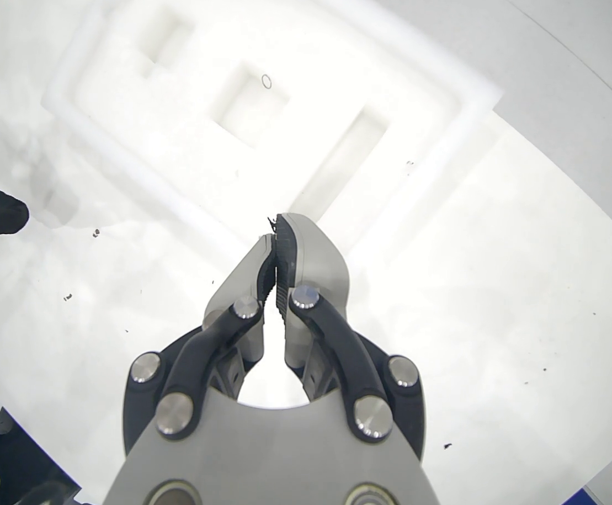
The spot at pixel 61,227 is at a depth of 24.6 cm.
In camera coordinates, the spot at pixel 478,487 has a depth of 25.3 cm.
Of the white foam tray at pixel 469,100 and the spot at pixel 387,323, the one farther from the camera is the spot at pixel 387,323.
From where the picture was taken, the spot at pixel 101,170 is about 23.5 cm away.
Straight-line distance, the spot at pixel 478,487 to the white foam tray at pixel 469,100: 34.0 cm.
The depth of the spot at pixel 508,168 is 21.1 cm.
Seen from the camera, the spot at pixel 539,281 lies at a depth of 22.2 cm.
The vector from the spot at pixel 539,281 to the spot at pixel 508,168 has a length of 9.7 cm.
